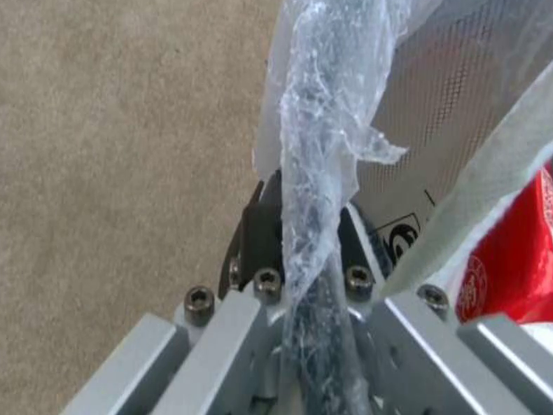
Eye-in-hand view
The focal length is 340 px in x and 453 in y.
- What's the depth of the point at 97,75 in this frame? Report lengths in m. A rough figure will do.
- It's 0.45 m away.
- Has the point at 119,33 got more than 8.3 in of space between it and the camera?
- Yep.
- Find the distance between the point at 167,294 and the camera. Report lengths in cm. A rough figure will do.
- Close to 38 cm.
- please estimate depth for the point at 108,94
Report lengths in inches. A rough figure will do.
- I'd say 17 in.
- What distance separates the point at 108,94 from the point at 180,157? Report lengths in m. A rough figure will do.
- Looks like 0.12 m.
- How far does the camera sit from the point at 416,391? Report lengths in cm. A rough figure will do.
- Roughly 8 cm.
